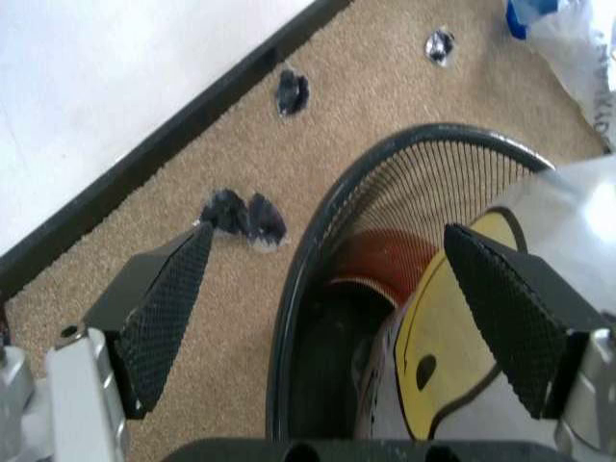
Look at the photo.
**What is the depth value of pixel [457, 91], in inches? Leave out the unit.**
20.9

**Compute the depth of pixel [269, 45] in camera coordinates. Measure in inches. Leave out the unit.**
17.3

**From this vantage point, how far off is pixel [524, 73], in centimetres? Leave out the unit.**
56.5

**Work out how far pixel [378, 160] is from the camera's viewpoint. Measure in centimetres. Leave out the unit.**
17.5

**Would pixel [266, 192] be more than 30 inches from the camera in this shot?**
nope

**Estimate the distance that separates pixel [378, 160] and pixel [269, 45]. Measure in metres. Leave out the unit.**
0.326

